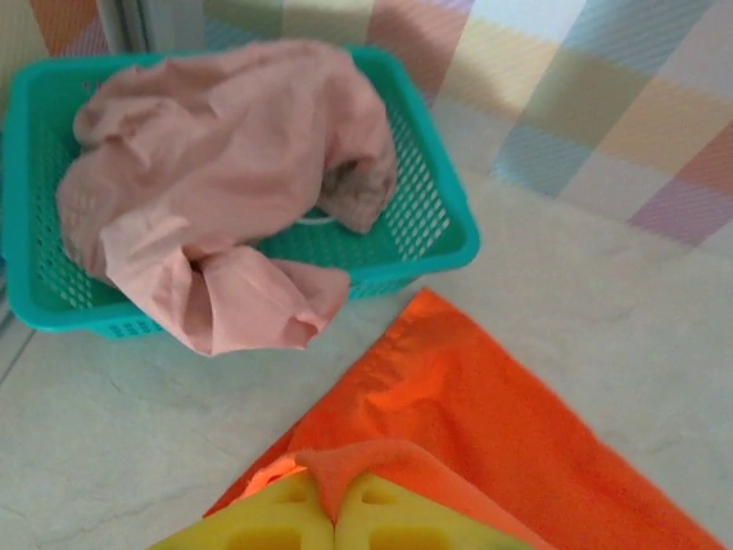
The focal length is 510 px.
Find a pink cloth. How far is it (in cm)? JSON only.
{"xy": [215, 150], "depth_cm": 38.5}
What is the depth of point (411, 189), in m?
0.477
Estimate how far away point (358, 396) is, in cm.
43.2
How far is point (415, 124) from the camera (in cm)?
46.6
